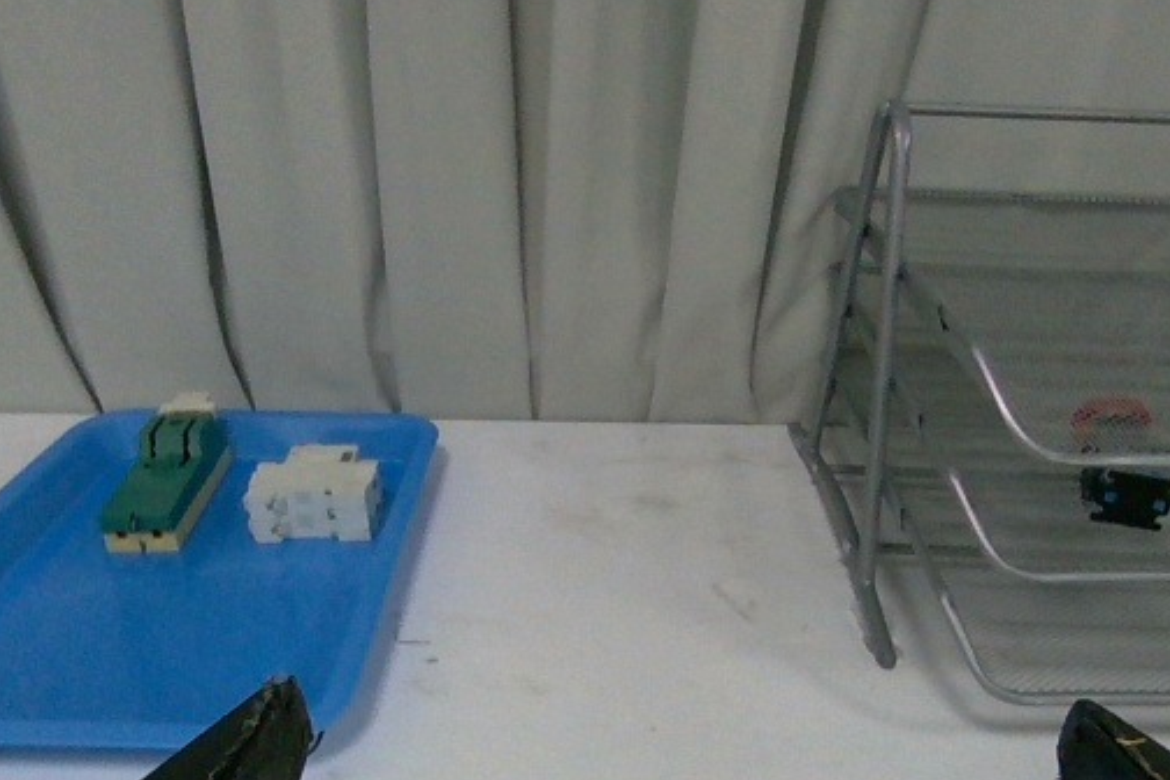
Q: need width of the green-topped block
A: 5.5 cm
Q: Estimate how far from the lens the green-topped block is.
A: 59.1 cm
